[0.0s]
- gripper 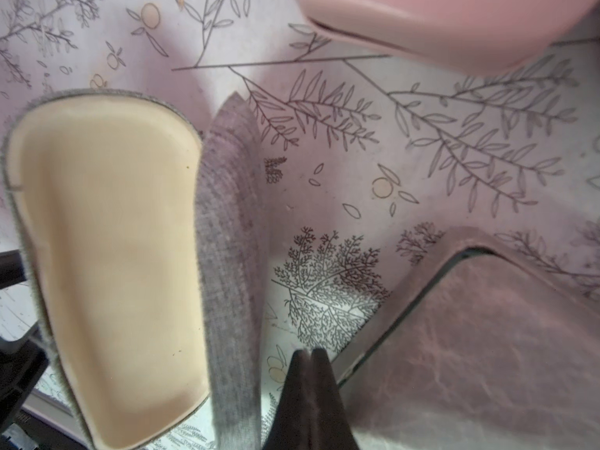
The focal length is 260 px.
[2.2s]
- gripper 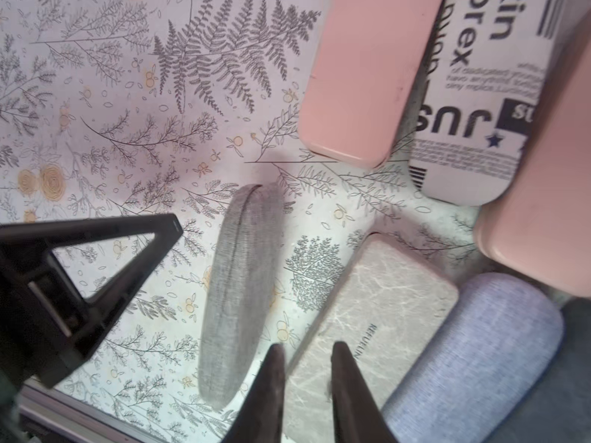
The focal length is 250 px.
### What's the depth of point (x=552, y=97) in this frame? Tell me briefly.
152 millimeters, roughly.

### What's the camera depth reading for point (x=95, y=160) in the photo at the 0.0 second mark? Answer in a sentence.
That's 88 millimeters.

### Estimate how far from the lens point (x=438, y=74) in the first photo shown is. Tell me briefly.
Depth: 81 millimeters.

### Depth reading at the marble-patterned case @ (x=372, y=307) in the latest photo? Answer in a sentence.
That's 175 millimeters.

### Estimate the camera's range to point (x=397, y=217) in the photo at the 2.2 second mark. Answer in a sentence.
It's 201 millimeters away.

